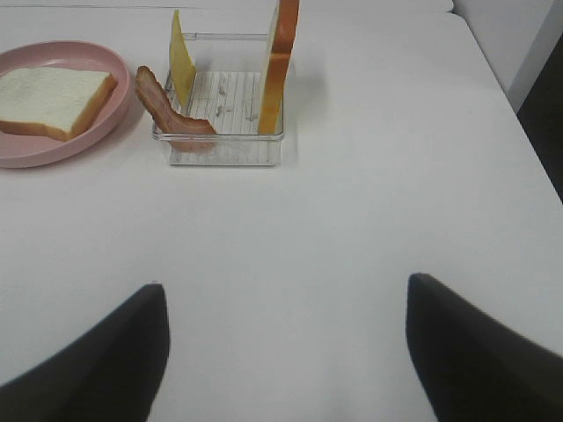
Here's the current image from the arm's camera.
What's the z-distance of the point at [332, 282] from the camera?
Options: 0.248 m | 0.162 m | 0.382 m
0.382 m
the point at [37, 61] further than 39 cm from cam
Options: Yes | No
Yes
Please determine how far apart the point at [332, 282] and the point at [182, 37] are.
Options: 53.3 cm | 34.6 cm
34.6 cm
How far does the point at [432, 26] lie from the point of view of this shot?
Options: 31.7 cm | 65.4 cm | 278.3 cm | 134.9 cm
65.4 cm
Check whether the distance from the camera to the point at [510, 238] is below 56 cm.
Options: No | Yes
Yes
